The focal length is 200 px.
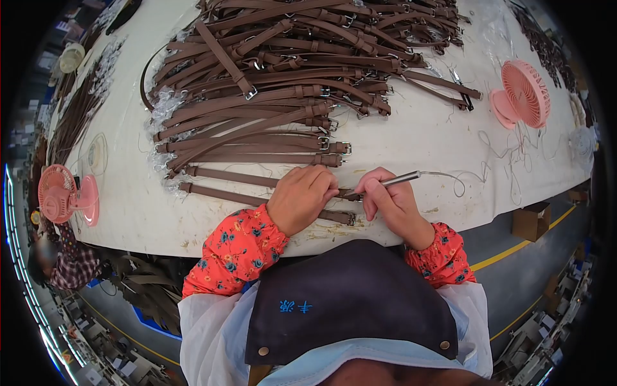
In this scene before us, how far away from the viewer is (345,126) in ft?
1.037

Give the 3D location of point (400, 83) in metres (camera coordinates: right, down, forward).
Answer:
(0.180, -0.210, 0.295)

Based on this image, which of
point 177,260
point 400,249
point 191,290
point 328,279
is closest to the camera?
point 328,279

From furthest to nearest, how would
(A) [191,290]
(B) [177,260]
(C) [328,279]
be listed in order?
1. (B) [177,260]
2. (A) [191,290]
3. (C) [328,279]

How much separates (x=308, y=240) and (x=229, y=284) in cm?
15.5

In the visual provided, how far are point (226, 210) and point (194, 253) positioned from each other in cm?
12.5

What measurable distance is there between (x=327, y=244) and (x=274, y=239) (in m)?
0.100

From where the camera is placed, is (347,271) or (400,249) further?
(400,249)

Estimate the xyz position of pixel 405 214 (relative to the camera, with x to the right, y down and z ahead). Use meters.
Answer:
(0.134, 0.025, 0.235)

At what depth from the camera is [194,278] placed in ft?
0.906

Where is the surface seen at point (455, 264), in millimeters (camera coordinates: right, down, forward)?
(259, 117, 247)

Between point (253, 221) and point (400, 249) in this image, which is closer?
point (253, 221)

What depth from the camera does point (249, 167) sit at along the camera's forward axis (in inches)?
13.24

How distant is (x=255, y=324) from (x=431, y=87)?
48.3 cm

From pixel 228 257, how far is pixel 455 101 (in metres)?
0.501

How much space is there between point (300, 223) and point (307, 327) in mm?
147

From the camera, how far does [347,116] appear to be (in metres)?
0.312

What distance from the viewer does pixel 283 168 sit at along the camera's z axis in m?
0.332

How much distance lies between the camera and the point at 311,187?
270 millimetres

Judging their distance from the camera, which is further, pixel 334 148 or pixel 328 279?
pixel 334 148

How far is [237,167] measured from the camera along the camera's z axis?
0.338 meters

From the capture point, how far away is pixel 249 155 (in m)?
0.333

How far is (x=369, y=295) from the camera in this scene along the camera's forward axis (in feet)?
0.684
